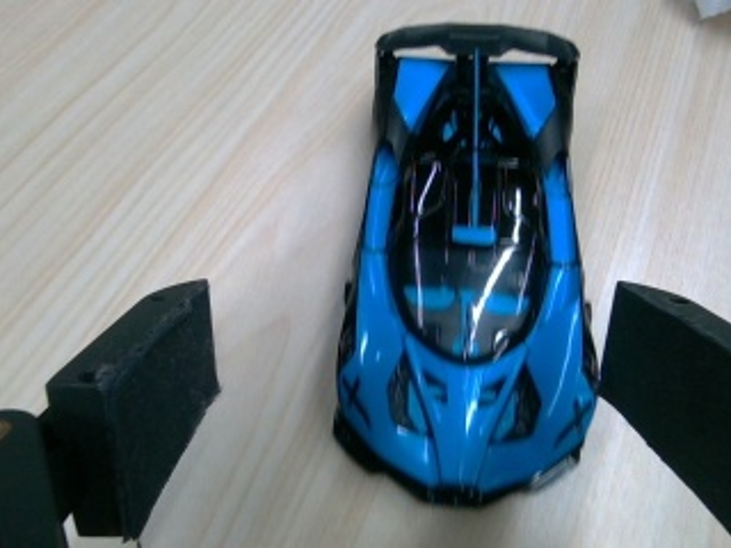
What's the camera depth reading for the spot at (558, 106), in inches?
~6.3 in

Is the spot at (531, 131) nearer the camera than the spot at (439, 407) is? Reply YES or NO.
NO

Check if the spot at (574, 266) is closer to camera than the spot at (94, 215). Reply YES or NO.
YES

what is distance between the spot at (574, 266) and the spot at (558, 106)
Measure in inches.
~2.2 in

What's the distance from my viewpoint to the spot at (197, 181), in inches?
~7.4 in

What's the z-distance of the spot at (681, 252) from the camera, in inches?
~6.5 in

